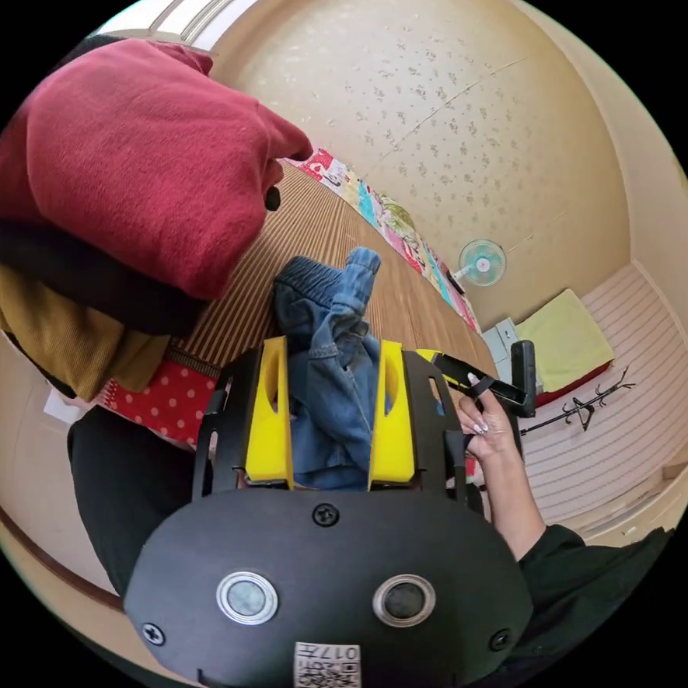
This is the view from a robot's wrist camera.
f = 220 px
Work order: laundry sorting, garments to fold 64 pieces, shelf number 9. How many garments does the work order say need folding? The work order lists 64 pieces to fold.
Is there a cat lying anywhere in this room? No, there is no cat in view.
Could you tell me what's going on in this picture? A hand-held gripper with yellow jaws is positioned around a piece of blue denim clothing on a striped brown surface, with a pile of folded clothes to the left and a small fan in the background.
Check if the fan located at (480,263) is closer to camera than the spot at (164,416). Reply YES or NO. NO
Work out which of the spot at (165,354) and the spot at (375,158) is closer to the camera. spot at (165,354)
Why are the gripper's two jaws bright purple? They're yellow, not purple.
How far into the scene is the spot at (456,179), counting from the camera, in meters? 1.27
What's the distance to the spot at (179,498) from the camera position, in meters? 0.16
